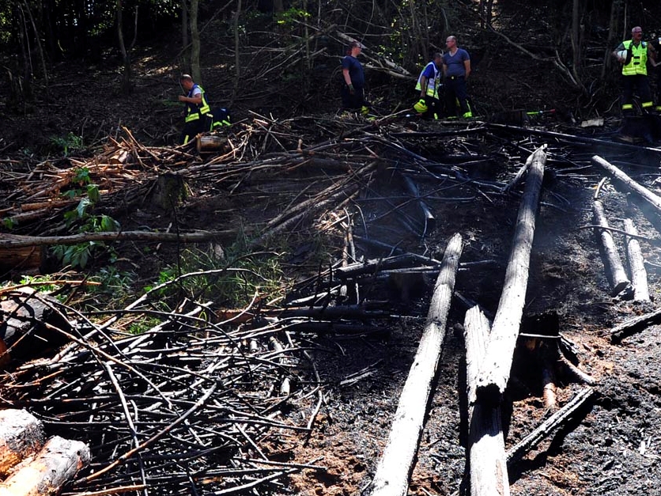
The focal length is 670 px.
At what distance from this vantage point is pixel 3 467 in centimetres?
328

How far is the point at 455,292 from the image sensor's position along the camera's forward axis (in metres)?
5.74

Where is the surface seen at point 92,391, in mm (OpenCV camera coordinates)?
(-1476, 891, 4235)

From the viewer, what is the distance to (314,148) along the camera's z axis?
9.17m

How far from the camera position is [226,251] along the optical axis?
713cm

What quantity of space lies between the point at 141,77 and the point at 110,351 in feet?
46.3

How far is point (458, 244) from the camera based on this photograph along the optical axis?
6340 millimetres

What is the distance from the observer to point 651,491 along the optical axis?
3464 millimetres

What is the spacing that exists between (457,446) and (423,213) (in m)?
3.83

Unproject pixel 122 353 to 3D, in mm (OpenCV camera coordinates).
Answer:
(-1323, 672, 4338)

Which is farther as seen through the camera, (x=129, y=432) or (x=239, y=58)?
(x=239, y=58)

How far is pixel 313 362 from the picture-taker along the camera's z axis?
5049mm

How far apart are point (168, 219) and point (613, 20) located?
11.4 meters

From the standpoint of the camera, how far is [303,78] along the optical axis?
49.2ft

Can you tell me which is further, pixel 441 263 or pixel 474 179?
pixel 474 179

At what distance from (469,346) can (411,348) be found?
60 cm

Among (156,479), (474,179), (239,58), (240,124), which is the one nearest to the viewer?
(156,479)

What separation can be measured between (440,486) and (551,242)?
389 cm

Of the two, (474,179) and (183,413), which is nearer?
(183,413)

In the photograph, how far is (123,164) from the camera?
990 cm

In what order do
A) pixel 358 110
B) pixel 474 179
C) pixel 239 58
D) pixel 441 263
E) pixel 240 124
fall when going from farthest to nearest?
1. pixel 239 58
2. pixel 358 110
3. pixel 240 124
4. pixel 474 179
5. pixel 441 263

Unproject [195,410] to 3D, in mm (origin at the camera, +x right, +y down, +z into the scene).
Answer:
(-803, 973, 4038)

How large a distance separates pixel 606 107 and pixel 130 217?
34.3ft
